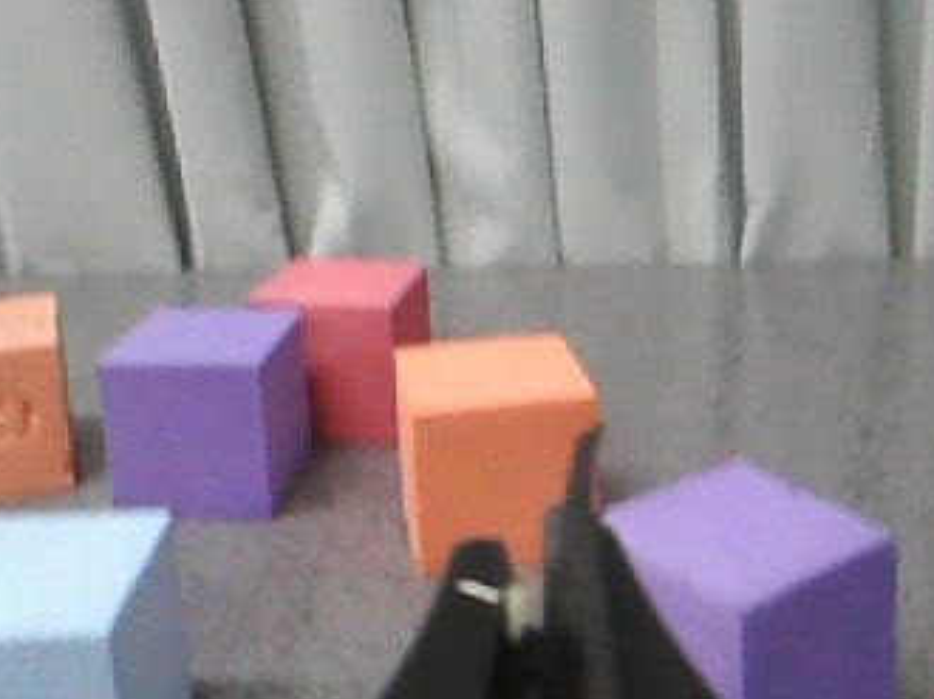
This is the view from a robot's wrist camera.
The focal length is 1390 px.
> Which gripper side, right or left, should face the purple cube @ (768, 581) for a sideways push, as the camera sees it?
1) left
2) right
2)
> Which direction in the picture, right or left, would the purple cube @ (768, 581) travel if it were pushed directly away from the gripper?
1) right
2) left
1)
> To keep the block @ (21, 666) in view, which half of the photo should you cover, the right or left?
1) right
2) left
1)
